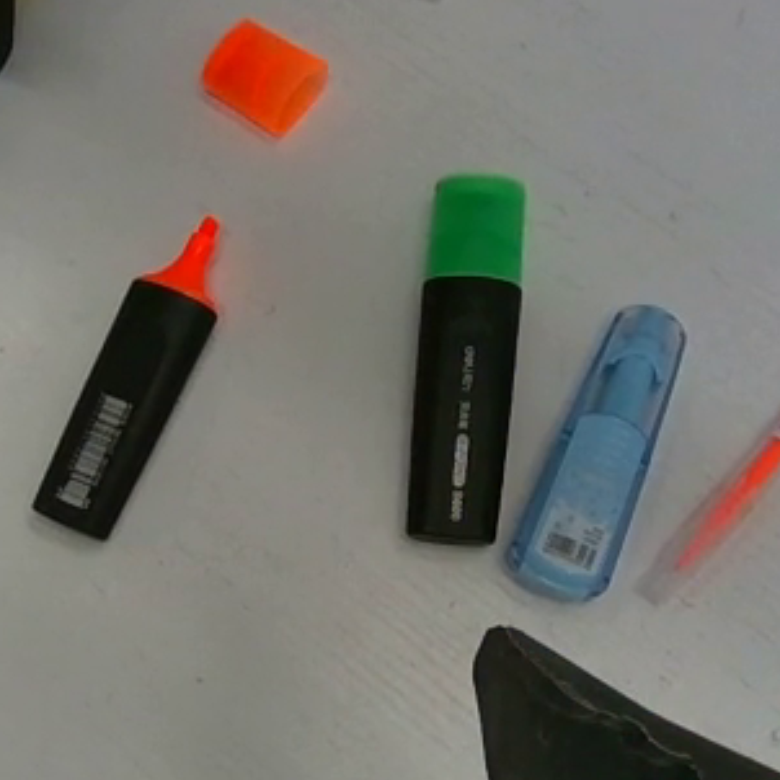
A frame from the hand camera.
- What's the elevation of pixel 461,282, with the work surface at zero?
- Its height is 1.6 cm.
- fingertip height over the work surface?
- The tips are 12.8 cm up.
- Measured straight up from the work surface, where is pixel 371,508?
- It's 0.0 cm up.
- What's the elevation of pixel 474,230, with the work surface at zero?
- It's 1.6 cm up.
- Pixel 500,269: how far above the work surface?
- Its height is 1.5 cm.
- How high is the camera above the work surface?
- It's 27.6 cm up.
